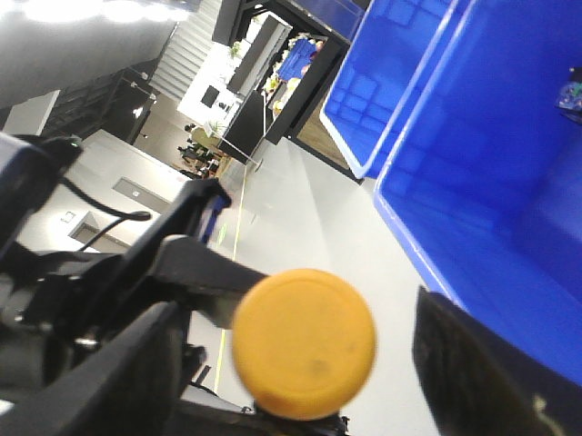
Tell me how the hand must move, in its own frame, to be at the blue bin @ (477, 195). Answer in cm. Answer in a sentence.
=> Using the gripper's own axes, the move from the fingertips to the blue bin @ (477, 195) is 19.7 cm to the right, 8.2 cm down and 34.3 cm forward.
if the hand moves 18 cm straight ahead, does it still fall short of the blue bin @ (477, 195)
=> yep
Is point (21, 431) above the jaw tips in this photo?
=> Nope.
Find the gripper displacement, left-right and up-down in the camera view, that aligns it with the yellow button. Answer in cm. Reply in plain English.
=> 0.2 cm to the right and 0.1 cm down, then it's aligned.
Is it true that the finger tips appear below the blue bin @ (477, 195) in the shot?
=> Yep.
